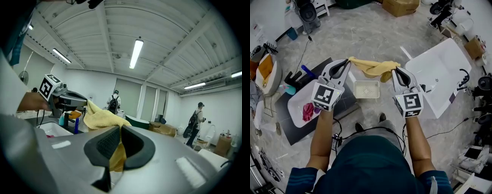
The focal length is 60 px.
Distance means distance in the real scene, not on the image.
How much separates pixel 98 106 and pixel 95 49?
9.277 feet

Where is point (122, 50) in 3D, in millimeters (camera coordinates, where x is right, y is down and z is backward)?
(71, -1653, -1744)

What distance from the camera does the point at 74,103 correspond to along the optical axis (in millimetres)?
174

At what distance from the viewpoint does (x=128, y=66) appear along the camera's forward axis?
8.833 feet

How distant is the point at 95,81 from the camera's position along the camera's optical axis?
332.9cm

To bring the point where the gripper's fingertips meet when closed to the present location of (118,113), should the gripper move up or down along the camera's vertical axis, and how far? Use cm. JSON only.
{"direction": "down", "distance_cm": 74.4}

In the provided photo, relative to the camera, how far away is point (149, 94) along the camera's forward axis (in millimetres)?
3473

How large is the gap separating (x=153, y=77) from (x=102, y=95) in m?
3.16

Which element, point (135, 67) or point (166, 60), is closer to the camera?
point (166, 60)

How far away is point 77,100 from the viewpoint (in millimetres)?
181

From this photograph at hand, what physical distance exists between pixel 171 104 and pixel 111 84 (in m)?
4.32

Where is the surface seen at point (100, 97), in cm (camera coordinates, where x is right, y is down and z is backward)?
(-114.2, 4.9, -322.9)

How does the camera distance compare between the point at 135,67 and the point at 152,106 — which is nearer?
the point at 135,67

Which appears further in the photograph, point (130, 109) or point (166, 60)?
point (130, 109)

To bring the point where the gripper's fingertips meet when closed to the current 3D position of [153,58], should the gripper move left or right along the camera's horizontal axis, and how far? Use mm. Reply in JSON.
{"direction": "right", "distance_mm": 1225}

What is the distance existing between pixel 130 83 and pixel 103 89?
1.68m

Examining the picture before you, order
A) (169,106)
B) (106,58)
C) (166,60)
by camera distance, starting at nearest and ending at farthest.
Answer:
(166,60) < (106,58) < (169,106)

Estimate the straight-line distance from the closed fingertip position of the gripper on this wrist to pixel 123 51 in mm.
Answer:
2378

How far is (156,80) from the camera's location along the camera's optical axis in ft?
10.35

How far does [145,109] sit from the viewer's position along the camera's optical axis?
3.36 meters

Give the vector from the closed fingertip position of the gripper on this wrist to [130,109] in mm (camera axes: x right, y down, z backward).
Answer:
(626, 728, -3260)

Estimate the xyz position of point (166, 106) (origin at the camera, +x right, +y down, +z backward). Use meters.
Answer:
(3.164, 0.685, -3.302)

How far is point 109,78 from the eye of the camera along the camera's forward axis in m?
3.37

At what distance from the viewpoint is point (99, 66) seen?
306.2 centimetres

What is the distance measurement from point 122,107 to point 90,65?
131.18 inches

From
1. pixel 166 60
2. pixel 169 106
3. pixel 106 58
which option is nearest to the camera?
pixel 166 60

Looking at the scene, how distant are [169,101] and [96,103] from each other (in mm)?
4818
